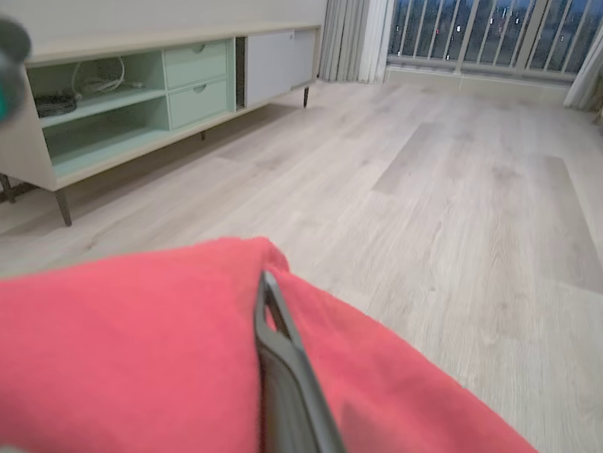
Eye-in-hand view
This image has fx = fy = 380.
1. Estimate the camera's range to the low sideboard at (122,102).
Approximately 124.3 centimeters
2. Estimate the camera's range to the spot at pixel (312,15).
Approximately 324.7 centimeters
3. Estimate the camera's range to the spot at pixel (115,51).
Approximately 116.2 centimeters
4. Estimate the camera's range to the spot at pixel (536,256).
Approximately 128.3 centimeters
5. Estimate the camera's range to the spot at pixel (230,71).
Approximately 175.0 centimeters
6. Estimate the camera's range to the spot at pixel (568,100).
Approximately 329.9 centimeters
